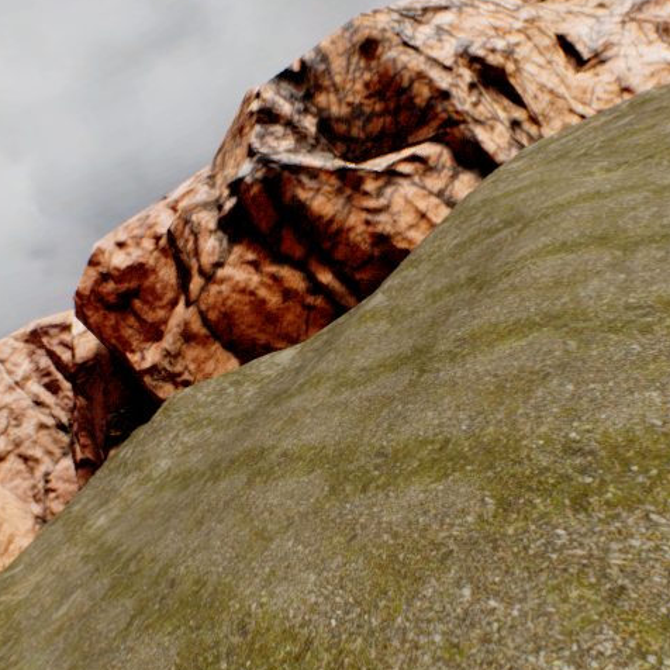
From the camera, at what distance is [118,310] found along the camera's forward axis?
28.2 meters

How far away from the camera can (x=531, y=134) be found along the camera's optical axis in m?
24.3

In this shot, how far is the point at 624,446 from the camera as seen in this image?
4322 millimetres

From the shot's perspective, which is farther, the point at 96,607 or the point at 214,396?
the point at 214,396

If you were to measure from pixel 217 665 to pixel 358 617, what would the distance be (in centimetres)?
187

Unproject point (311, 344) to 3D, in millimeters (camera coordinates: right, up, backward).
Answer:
(-1119, -500, -21454)

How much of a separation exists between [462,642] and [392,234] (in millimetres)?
19905

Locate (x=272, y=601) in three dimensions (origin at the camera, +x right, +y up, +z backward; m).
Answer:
(-0.75, -3.21, -5.14)

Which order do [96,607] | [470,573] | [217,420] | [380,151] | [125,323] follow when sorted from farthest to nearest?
[125,323], [380,151], [217,420], [96,607], [470,573]

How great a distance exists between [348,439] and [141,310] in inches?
910

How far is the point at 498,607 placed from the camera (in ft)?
11.3

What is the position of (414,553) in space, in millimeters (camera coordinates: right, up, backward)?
(822, -2272, -4502)

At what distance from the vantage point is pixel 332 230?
22.2 m

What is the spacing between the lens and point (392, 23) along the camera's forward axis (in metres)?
24.4

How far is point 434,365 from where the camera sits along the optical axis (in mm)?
8688

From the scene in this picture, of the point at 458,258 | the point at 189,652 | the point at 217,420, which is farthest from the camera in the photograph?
the point at 217,420

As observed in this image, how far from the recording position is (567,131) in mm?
20816

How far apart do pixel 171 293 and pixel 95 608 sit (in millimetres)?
19755

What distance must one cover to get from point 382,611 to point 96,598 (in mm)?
8904

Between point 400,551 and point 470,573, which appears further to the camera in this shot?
point 400,551

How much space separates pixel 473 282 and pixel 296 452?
623 centimetres

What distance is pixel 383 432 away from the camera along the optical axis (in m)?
7.62

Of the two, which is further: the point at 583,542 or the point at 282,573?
the point at 282,573
